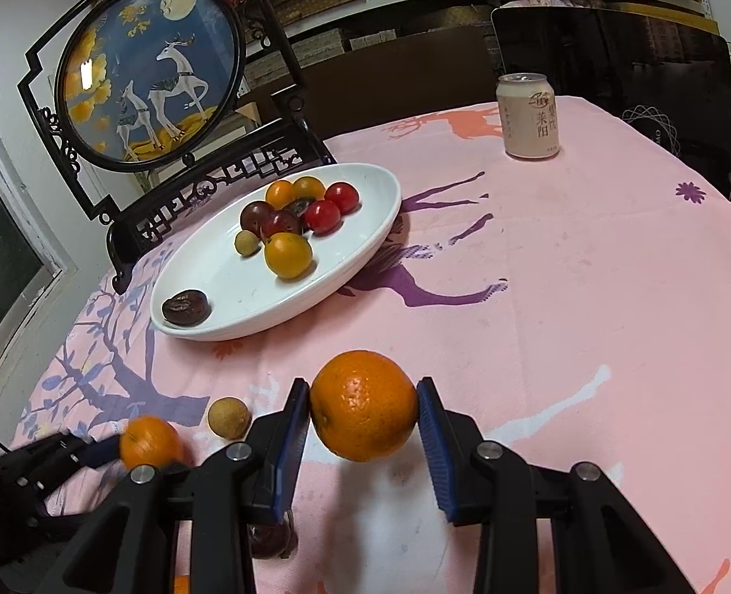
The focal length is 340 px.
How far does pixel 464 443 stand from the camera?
0.080 meters

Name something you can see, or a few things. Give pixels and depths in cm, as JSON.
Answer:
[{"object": "white plate", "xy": [239, 295], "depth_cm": 27.7}]

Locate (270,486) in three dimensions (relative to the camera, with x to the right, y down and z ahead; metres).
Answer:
(-0.022, 0.043, 0.066)

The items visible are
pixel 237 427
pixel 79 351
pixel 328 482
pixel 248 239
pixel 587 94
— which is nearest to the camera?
pixel 328 482

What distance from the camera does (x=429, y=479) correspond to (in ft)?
0.442

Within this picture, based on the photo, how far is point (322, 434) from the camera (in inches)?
4.42

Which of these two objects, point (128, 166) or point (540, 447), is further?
point (128, 166)

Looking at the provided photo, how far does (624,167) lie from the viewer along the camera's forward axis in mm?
245

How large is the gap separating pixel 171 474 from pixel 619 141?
473 mm

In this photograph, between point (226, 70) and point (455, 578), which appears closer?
point (455, 578)

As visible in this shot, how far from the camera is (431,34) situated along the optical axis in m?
0.804

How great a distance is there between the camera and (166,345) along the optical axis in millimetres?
274

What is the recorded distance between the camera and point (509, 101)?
27.8cm

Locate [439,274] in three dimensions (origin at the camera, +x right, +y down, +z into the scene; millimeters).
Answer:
(51, -16, 228)

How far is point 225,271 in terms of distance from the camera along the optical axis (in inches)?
12.60

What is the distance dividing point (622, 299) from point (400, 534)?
0.175 meters

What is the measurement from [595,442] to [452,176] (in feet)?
0.926

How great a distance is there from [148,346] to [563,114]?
611 mm
